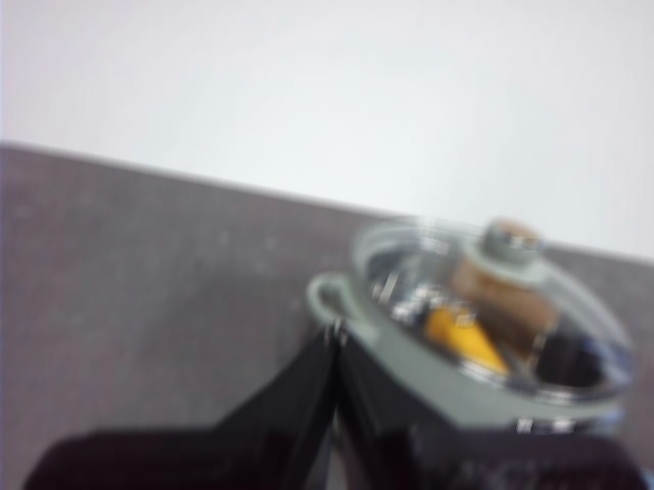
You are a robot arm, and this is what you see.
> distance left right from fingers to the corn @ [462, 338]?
11.2 centimetres right
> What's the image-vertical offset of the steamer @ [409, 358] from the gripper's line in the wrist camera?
10.3 centimetres down
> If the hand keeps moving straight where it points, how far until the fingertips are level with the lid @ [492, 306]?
about 24.1 centimetres
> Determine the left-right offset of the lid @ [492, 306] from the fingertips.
13.5 centimetres right
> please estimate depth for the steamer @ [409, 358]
about 30.2 centimetres
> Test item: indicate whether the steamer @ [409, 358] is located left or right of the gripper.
right
